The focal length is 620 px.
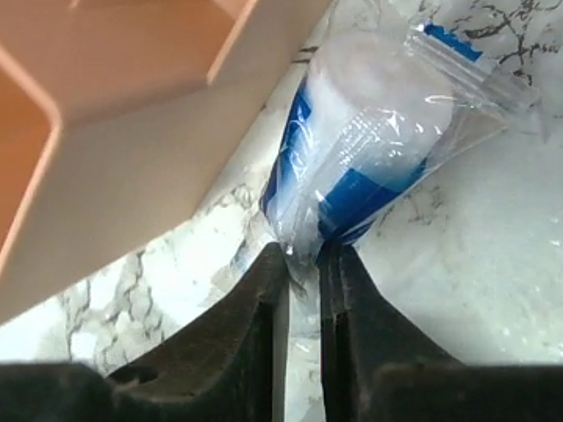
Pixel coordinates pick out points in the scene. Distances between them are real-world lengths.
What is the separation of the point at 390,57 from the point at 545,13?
0.052 m

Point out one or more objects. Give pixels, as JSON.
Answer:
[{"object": "clear plastic bag", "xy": [365, 136]}]

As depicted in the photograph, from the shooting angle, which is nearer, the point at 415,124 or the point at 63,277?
the point at 415,124

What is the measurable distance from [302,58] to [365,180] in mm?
70

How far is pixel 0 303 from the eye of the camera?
0.531 ft

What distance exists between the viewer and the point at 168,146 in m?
0.166

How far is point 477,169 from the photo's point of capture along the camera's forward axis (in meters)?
0.170

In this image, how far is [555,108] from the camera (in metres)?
0.153

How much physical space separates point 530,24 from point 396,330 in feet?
0.325

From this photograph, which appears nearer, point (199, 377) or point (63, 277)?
point (199, 377)

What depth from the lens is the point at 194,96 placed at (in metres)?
0.156

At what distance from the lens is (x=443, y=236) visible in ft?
0.599

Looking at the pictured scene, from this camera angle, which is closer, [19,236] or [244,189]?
[19,236]

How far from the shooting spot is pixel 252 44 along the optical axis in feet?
0.519

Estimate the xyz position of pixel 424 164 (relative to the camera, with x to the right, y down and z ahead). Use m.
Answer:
(0.031, -0.010, 0.130)

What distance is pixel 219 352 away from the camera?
8.5 centimetres

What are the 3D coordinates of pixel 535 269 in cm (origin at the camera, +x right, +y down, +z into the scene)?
(7.3, 1.7, 17.1)

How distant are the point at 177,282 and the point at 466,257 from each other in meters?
0.119
